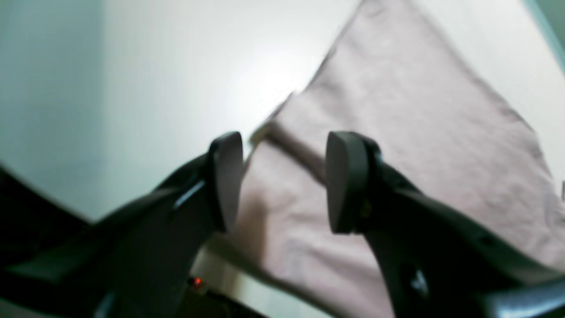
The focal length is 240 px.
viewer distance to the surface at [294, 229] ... 17.1 cm
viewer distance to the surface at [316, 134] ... 19.5 cm
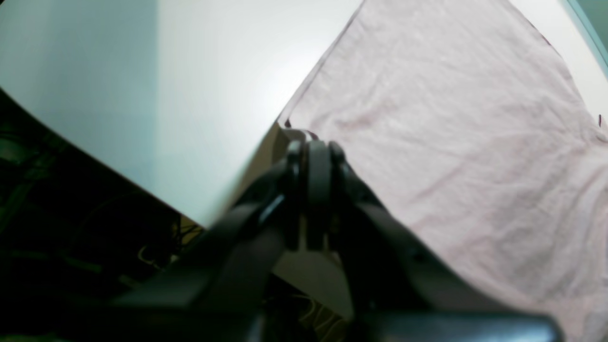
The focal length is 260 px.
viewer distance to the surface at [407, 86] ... 27.6 cm
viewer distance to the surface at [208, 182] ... 19.1 cm
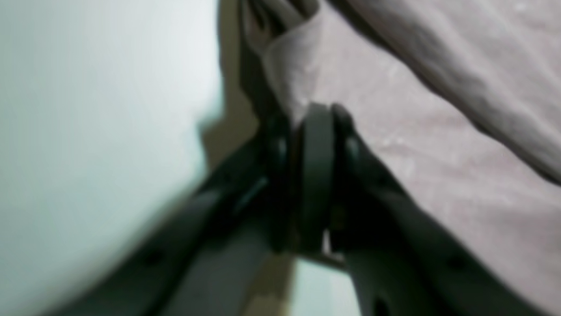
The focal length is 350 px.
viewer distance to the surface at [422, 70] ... 13.9 cm
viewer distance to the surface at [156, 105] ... 10.8 cm
